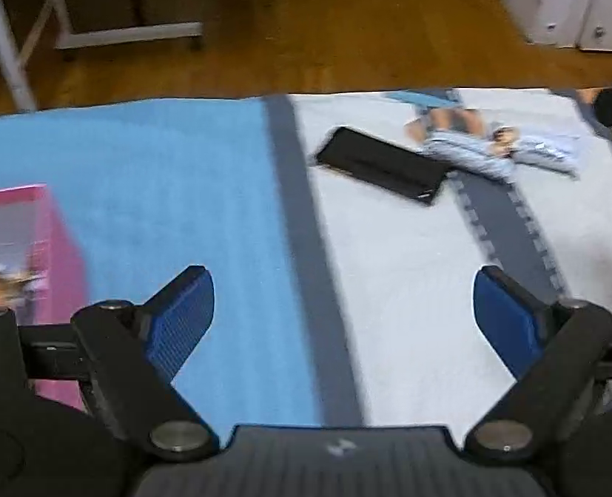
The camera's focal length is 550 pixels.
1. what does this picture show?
it shows a robot-style gripper above a striped cloth with a few objects lying around on it.
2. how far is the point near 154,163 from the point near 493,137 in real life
approx 332mm
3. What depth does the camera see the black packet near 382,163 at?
Estimated at 497mm.
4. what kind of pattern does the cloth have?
it has wide stripes, with dashed lines along one of the darker ones.
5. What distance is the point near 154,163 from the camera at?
About 513mm from the camera.
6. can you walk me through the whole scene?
a gripper with two dark fingers is held over a surface covered by a blue, white and grey cloth. there's a flat black rectangular object further back, with some blurry pale blue and tan items next to it, and part of a pink container on the left. behind the cloth you can see a brown floor.
